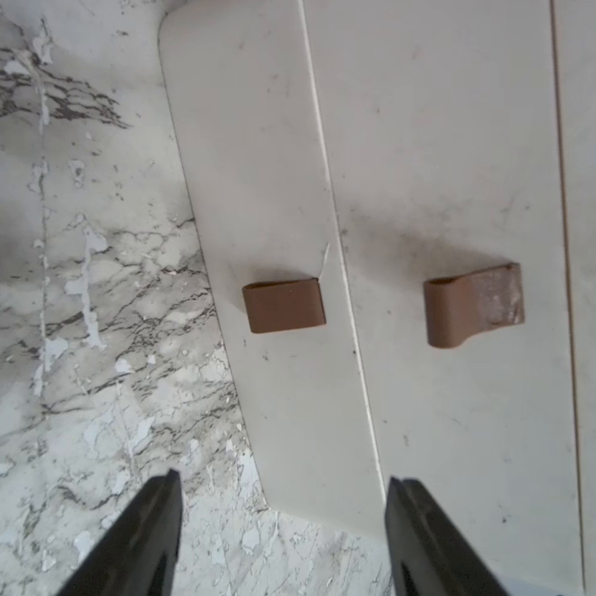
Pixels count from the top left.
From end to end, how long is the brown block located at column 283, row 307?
The object referred to as the brown block located at column 283, row 307 is roughly 3.6 centimetres long.
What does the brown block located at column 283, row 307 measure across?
A gripper closing on the brown block located at column 283, row 307 needs an opening of about 2.1 centimetres.
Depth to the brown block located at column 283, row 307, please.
The distance between the camera and the brown block located at column 283, row 307 comes out to 18.5 centimetres.
